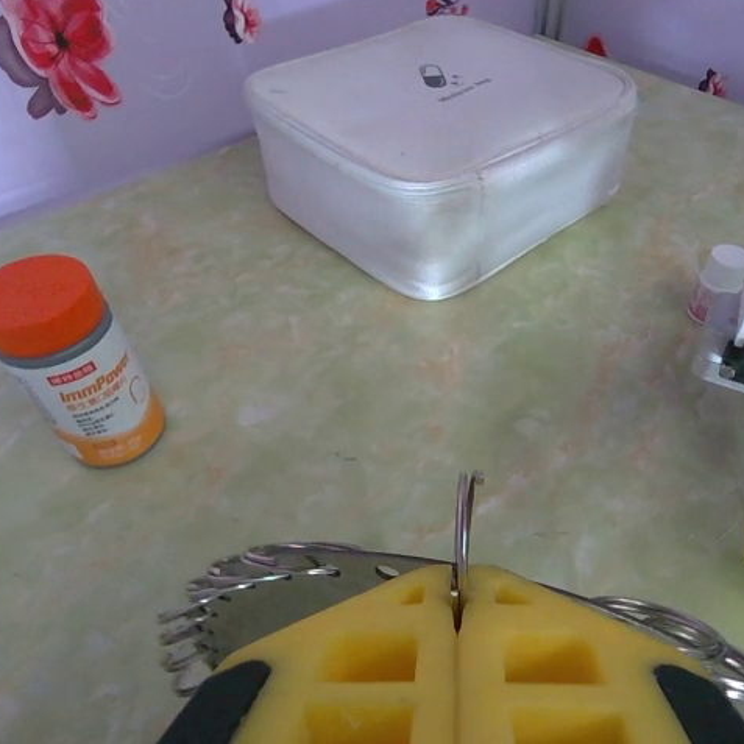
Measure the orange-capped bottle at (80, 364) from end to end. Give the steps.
True span ≈ 11.5 cm
Endpoints: (6, 265), (146, 451)
Span in pixels = √((146 - 6)² + (451 - 265)²) = 233 px
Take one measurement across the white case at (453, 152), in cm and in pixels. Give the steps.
True span ≈ 29.2 cm
Endpoints: (278, 206), (635, 97)
Span in pixels = √((635 - 278)² + (206 - 97)²) = 373 px
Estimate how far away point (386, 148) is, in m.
0.398
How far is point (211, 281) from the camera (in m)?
0.447
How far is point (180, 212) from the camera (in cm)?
50.9
